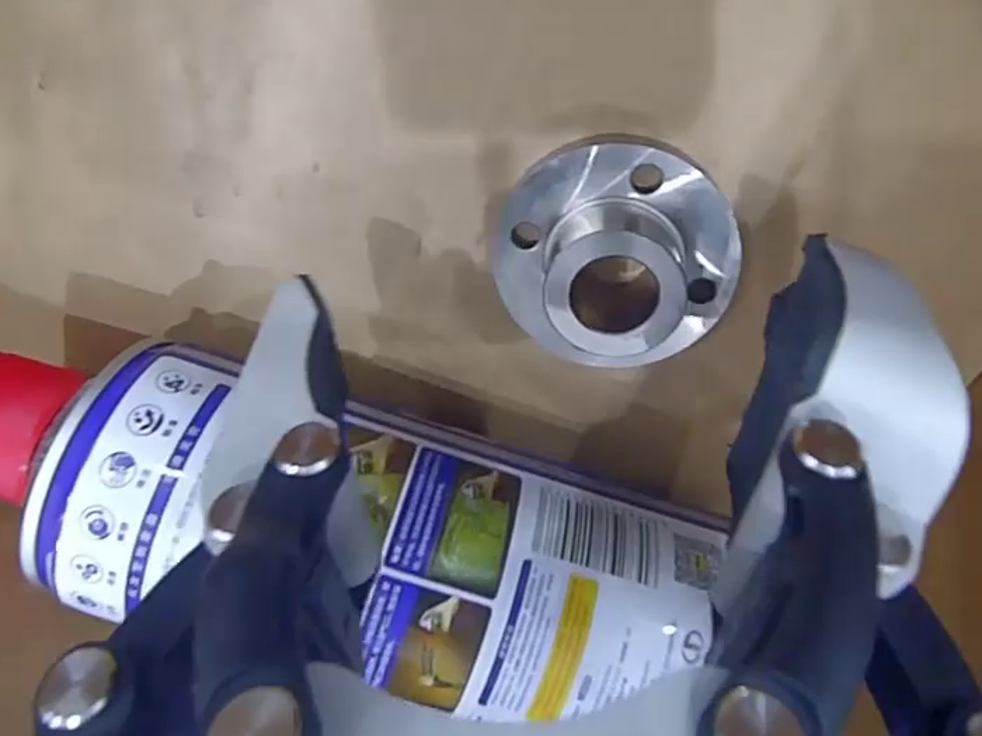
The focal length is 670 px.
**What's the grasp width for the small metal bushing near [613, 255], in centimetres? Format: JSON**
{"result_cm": 5.5}

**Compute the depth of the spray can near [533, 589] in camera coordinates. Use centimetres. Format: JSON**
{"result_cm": 13.6}

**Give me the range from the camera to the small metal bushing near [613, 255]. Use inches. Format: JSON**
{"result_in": 5.7}

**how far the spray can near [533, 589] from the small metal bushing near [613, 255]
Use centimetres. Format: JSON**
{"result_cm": 7.2}

